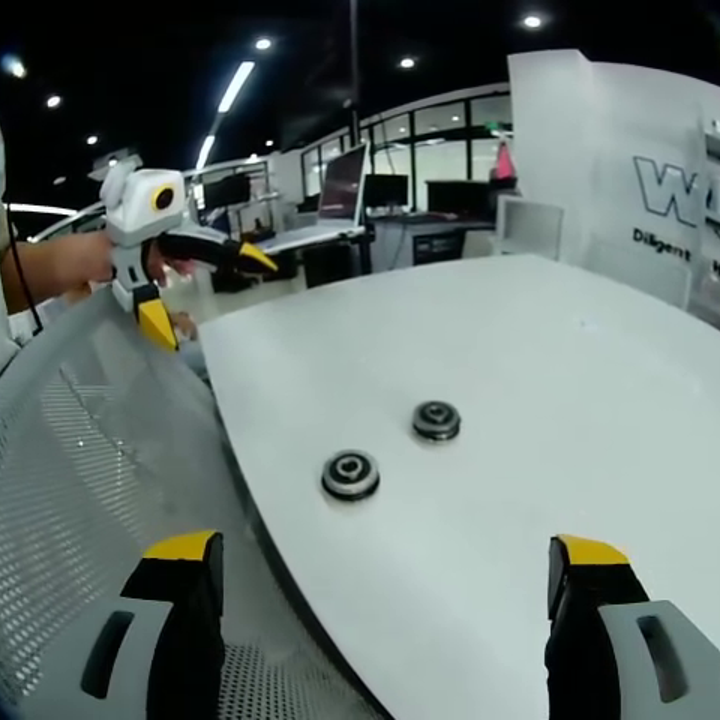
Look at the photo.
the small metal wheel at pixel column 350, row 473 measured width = 4 centimeters
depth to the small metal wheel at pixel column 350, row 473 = 22 centimeters
